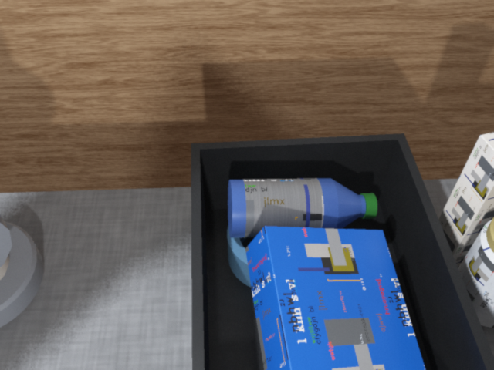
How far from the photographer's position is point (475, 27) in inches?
36.08

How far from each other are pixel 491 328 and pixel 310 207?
25.5cm

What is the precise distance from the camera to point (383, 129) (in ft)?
3.607

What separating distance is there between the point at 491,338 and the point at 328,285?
0.743ft

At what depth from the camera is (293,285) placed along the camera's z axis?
0.480m

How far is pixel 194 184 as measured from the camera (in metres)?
0.563

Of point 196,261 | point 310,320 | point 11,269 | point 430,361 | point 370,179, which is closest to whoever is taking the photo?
point 310,320

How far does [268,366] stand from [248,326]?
0.103 m

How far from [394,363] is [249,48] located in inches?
24.84

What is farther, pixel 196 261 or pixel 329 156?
pixel 329 156

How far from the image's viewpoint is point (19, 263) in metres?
0.593

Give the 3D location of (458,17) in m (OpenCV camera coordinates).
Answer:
(0.377, -0.299, 0.899)

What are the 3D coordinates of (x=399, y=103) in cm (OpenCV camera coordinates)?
(31.5, -16.8, 104.6)

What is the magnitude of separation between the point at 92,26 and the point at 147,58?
0.356ft

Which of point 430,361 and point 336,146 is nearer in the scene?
point 430,361

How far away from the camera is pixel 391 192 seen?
0.644 m

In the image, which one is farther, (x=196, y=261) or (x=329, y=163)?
(x=329, y=163)

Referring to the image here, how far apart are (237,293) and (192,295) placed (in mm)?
140

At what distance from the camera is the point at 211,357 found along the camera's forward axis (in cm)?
55.4

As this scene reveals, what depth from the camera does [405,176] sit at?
59.3 centimetres

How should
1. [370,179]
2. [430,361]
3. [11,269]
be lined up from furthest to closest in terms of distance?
1. [370,179]
2. [11,269]
3. [430,361]

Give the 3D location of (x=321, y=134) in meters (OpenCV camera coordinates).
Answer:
(0.162, -0.110, 1.103)

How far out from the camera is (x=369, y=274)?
1.702 ft
